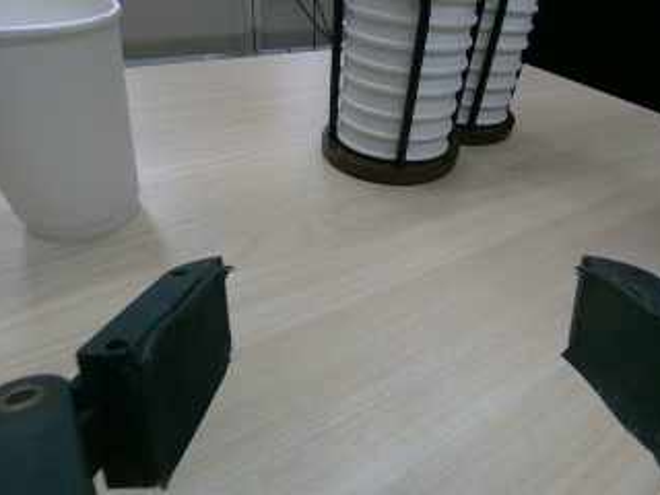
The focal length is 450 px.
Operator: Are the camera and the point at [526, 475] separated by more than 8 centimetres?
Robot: yes
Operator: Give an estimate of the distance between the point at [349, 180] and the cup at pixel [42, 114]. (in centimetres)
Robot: 17.9 centimetres
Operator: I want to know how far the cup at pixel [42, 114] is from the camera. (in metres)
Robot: 0.203 metres
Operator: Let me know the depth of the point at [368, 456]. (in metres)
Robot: 0.159 metres
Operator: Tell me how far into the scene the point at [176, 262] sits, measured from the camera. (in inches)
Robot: 9.5 inches
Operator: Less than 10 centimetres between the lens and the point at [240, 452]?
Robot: no
